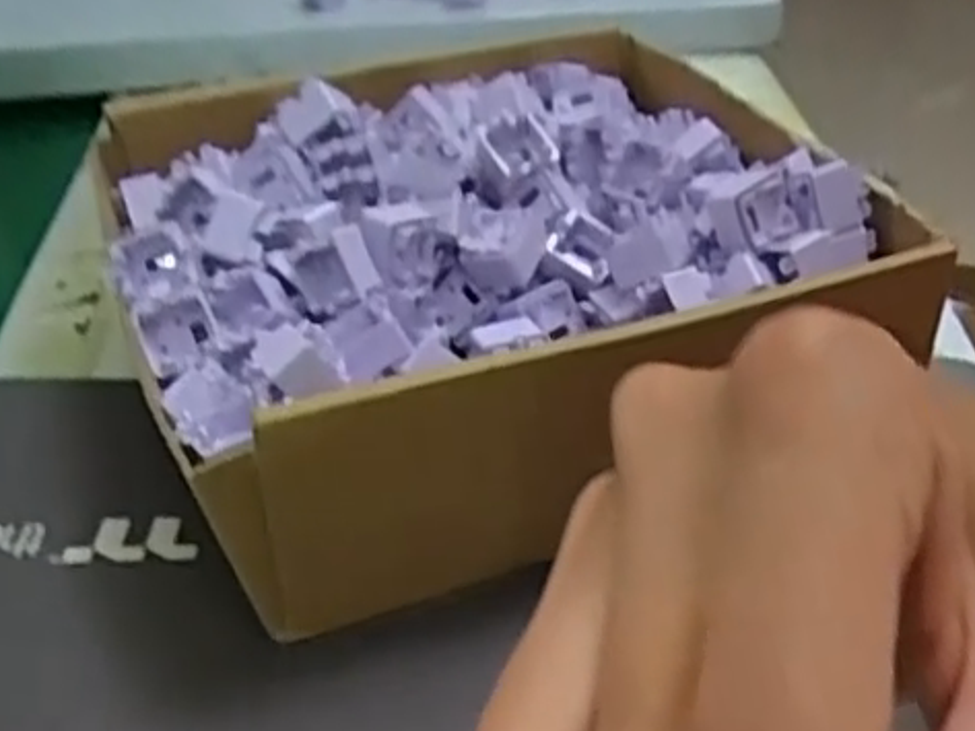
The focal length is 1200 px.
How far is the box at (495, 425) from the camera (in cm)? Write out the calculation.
Endpoints: (184, 479), (944, 238)
True span ≈ 25.6 cm
Span in the image = √((944 − 184)² + (479 − 238)²) = 797 px
Depth = focal length × true span ÷ span in the image = 1200 × 25.6 ÷ 797 = 38.5 cm
